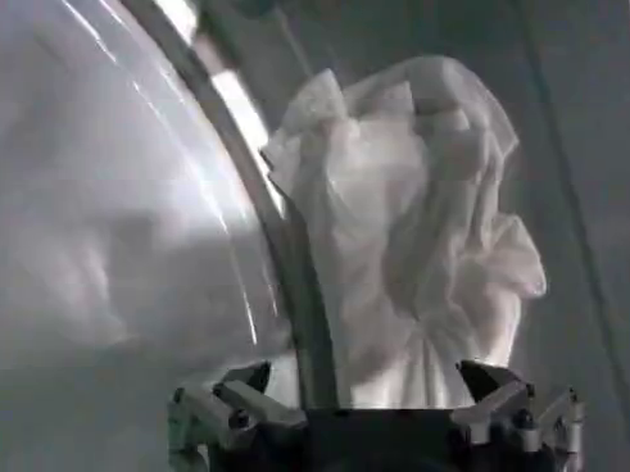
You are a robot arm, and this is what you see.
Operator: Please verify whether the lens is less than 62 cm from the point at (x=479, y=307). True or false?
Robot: true
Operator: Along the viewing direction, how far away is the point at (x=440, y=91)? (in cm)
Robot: 27.5 cm
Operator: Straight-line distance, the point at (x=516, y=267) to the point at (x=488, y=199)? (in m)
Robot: 0.055 m
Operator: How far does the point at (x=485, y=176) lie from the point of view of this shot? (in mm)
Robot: 261 mm
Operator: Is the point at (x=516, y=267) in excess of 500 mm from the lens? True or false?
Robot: false
